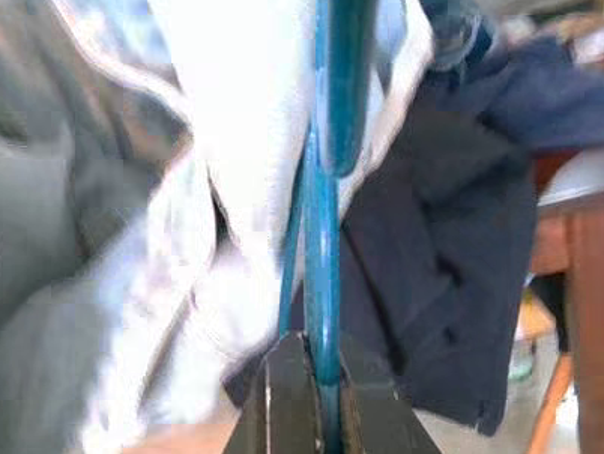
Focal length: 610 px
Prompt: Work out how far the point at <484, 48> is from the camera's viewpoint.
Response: The depth is 47.5cm.

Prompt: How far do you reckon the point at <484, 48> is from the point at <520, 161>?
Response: They're about 11.1cm apart.

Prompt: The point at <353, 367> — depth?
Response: It's 8.7cm away.

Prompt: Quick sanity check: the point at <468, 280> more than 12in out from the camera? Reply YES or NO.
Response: YES.

